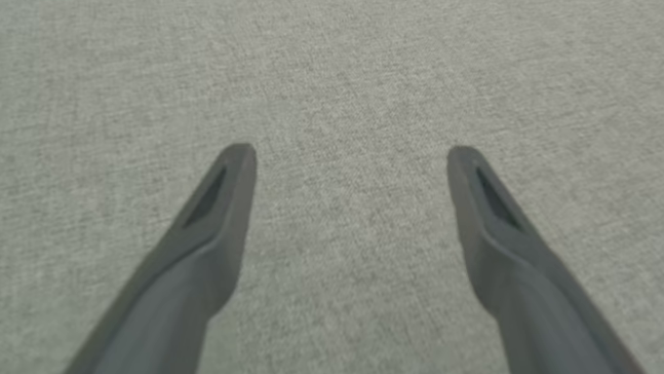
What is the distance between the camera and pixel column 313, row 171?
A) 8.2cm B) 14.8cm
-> B)
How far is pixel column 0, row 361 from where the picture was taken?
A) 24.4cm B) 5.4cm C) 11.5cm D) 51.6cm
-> C)
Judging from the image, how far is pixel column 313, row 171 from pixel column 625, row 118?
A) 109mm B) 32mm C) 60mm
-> A)
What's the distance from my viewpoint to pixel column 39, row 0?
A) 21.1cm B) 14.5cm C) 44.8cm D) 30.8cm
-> A)
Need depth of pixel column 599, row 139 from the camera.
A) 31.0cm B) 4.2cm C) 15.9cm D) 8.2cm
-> C)
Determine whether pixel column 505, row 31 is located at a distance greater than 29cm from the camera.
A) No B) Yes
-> A)
